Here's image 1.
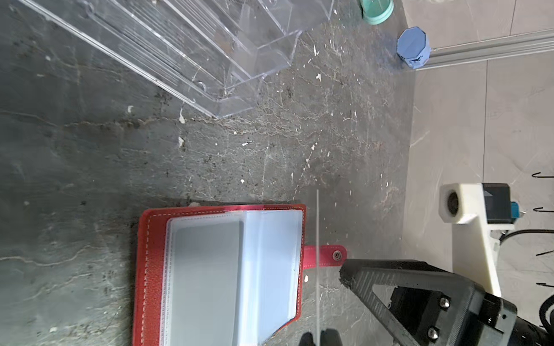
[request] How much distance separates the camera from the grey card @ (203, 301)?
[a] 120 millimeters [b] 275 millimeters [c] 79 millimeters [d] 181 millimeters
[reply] d
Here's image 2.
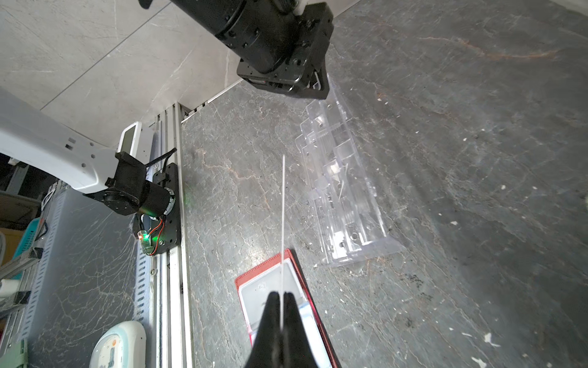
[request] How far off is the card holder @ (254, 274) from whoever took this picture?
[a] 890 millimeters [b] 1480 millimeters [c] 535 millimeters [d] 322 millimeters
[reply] d
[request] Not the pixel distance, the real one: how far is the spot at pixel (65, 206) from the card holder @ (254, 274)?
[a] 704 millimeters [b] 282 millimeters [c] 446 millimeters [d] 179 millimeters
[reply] a
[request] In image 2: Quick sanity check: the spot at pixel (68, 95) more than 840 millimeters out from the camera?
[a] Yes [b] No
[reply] b
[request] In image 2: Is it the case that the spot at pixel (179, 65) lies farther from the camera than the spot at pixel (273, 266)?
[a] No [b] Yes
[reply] b
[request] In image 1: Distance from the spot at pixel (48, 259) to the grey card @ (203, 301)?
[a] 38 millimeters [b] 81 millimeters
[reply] b
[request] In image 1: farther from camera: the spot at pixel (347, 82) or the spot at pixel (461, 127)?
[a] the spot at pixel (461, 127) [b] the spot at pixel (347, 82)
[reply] a
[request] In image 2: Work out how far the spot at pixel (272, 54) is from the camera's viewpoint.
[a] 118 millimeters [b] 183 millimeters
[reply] b
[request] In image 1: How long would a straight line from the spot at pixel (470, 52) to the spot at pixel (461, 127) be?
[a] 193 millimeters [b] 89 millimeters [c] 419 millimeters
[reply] a
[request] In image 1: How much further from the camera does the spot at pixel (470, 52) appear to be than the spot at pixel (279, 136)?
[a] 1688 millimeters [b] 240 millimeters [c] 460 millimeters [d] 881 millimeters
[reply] c
